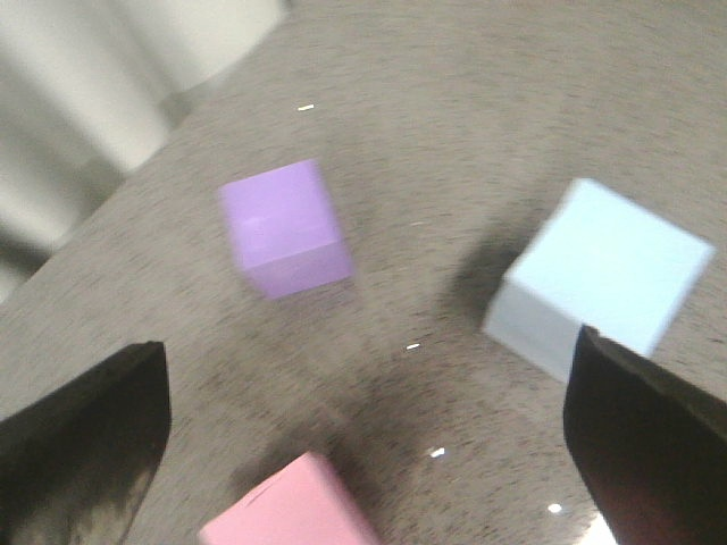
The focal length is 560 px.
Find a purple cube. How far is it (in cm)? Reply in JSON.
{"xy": [286, 237], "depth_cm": 31.9}
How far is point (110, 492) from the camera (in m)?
0.078
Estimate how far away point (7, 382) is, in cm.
36.8
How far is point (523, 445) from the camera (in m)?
0.318
